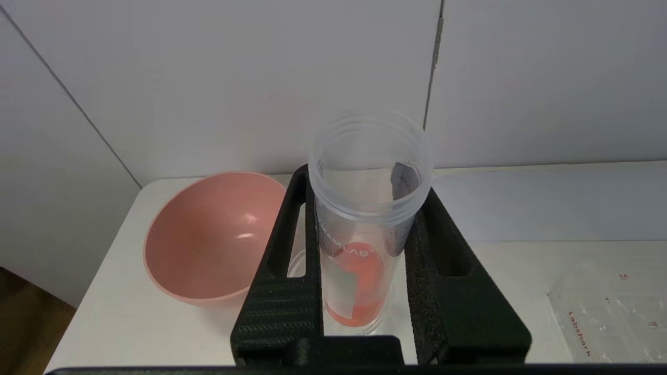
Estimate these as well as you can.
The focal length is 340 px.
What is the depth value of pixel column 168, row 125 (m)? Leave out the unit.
0.409
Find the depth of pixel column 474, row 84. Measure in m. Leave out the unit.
0.361
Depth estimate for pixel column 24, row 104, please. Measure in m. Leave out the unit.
0.381
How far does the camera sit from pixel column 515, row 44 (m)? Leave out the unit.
0.326
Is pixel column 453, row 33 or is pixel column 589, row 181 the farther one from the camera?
pixel column 589, row 181
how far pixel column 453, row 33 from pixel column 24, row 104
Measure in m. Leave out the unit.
0.476
